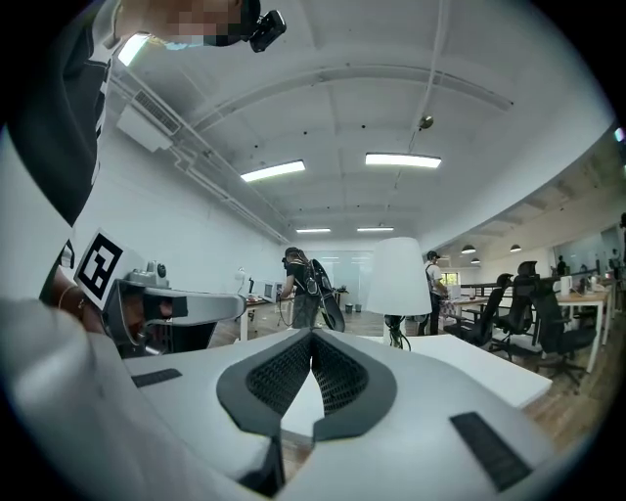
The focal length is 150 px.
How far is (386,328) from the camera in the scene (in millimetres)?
499

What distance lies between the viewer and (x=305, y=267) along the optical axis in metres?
1.784
